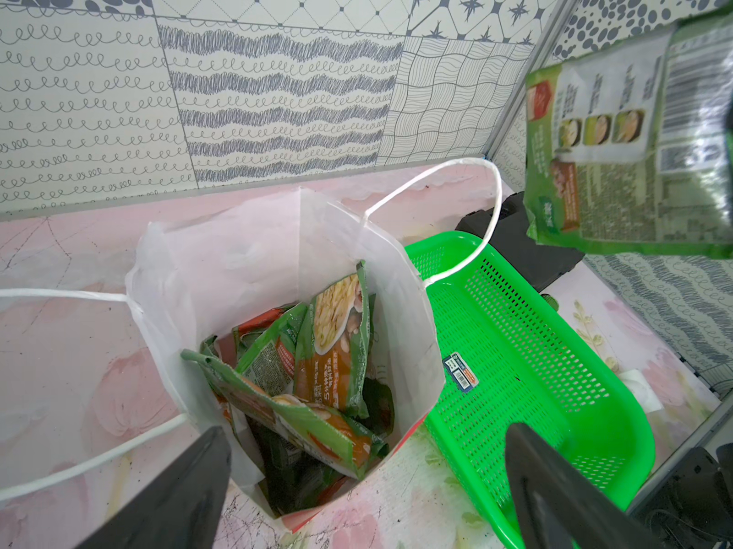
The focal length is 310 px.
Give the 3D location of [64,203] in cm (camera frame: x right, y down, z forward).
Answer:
(-53.0, -11.8, 53.9)

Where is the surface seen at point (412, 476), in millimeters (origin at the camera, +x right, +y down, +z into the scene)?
(58, 238, 393)

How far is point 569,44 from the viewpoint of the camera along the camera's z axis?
27.48 inches

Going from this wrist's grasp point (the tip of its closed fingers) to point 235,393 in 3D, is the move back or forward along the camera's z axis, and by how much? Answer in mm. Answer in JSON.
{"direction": "forward", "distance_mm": 97}

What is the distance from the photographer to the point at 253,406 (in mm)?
193

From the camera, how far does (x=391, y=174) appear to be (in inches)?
29.96

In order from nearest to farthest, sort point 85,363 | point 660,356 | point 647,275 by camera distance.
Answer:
point 85,363 → point 660,356 → point 647,275

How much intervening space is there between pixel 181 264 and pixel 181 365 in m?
0.098

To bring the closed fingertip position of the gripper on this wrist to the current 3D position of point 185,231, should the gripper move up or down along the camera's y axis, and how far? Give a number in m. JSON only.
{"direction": "up", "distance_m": 0.080}

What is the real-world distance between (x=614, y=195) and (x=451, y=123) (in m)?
0.689

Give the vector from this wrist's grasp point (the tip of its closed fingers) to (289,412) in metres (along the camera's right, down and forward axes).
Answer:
(-0.043, 0.022, 0.074)

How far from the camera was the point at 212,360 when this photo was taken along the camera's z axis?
186 millimetres

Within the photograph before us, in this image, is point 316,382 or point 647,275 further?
point 647,275

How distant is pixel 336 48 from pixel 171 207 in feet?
1.328

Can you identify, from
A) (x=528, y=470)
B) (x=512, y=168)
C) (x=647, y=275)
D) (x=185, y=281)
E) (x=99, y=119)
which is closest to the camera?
(x=528, y=470)

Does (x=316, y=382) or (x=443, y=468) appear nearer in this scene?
(x=316, y=382)

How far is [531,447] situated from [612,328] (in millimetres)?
686

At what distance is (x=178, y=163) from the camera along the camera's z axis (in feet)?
1.883

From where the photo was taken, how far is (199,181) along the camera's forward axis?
0.620 meters

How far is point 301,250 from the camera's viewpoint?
33.2cm

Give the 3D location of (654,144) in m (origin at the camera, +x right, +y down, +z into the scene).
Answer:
(0.162, -0.069, 0.171)

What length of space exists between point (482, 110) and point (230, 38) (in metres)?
0.631

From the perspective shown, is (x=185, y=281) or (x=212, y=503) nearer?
(x=212, y=503)

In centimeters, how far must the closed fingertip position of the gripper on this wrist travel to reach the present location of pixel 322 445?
9.1

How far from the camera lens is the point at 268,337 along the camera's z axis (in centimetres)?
34.1

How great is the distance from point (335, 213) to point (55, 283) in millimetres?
460

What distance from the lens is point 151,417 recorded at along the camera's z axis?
0.376 m
